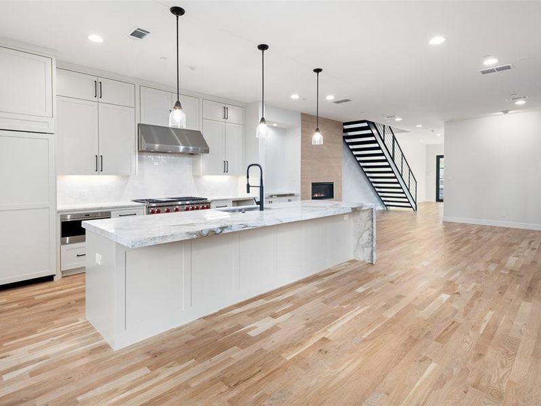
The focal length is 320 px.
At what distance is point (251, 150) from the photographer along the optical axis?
21.2 ft

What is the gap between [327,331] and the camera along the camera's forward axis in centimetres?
264

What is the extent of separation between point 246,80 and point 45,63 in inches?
104

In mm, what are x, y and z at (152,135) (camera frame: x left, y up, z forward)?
(1825, 1040, 4937)

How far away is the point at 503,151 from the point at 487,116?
95 cm

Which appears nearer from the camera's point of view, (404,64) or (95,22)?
(95,22)

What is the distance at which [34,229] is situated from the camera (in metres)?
3.73

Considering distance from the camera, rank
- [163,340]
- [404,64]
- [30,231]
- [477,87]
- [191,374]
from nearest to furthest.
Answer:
[191,374], [163,340], [30,231], [404,64], [477,87]

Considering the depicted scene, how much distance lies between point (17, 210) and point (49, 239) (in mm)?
483

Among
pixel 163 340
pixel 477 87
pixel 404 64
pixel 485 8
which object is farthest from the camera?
pixel 477 87

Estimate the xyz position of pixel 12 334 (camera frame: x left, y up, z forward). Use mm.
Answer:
(2071, -1055, 2535)

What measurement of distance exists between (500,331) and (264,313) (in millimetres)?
1950

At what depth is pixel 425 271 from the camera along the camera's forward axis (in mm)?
4302

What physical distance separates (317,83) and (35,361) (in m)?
4.71

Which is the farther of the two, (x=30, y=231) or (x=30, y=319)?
(x=30, y=231)

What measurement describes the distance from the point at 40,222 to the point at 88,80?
2032 millimetres

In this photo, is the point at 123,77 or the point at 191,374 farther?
the point at 123,77

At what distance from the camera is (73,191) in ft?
15.1

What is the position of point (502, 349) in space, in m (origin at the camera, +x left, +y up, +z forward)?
(-1.69, -1.07, 2.40)

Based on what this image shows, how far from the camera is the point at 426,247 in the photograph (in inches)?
226

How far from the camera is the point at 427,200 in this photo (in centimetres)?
1498

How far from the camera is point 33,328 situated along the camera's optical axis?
8.67 ft

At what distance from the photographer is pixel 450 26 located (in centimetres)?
333
